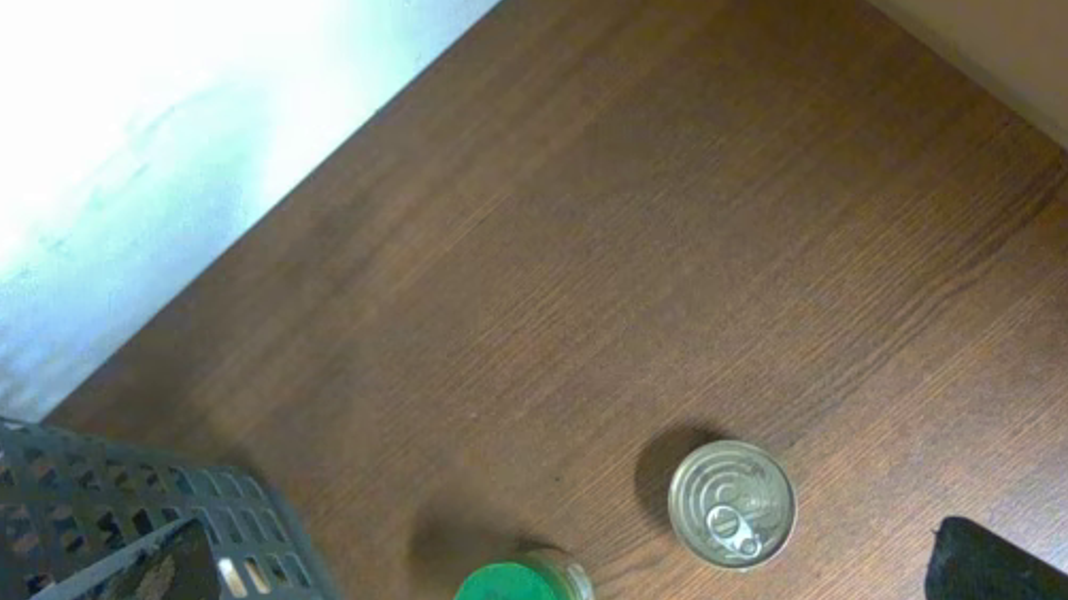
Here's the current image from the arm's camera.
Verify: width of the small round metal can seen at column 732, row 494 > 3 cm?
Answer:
Yes.
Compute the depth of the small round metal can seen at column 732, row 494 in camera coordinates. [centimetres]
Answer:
~41.8 cm.
